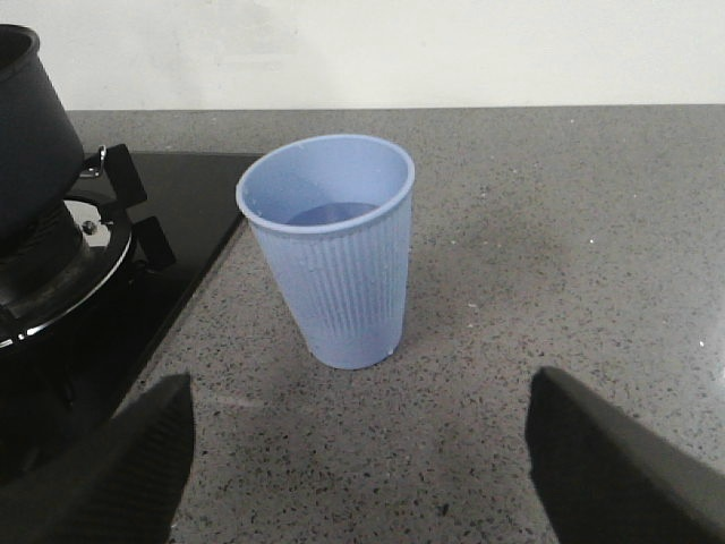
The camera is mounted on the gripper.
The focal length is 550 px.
Please tell me the depth of the light blue ribbed cup at 333,256 as seen from the camera. (in mm)
234 millimeters.
Please tell me the depth of point 344,224 as seen from the camera. (in mm)
222 millimeters.
Please tell me the depth of point 561,523 as seen from the camera. (in mm)
96 millimeters.
Please tell me the depth of point 682,149 as seen from the camera. (in mm)
427 millimeters.
Please tell me the depth of point 119,91 as seen from the camera. (in mm)
600 millimeters.
Please tell me the depth of point 435,368 as seen from the camera. (in mm)
296 millimeters.
